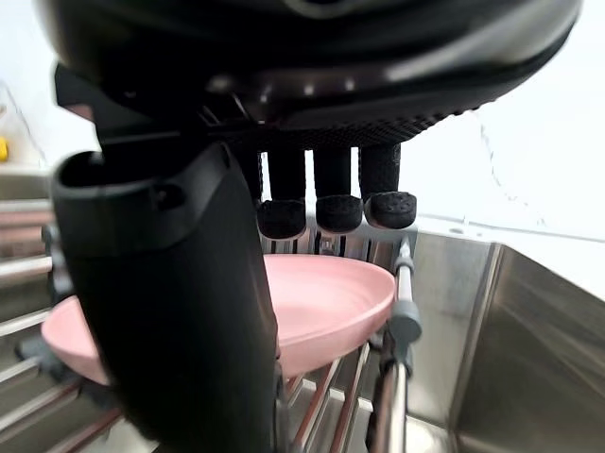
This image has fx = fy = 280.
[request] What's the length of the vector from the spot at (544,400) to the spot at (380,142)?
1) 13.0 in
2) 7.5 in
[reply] 2
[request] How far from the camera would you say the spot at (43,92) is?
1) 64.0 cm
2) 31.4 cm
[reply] 1
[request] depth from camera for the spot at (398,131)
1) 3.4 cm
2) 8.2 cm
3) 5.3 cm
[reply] 2
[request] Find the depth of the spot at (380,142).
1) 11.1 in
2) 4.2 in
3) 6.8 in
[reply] 2
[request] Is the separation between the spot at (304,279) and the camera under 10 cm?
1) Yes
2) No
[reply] 2
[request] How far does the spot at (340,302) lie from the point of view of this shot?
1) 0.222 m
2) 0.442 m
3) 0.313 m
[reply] 1
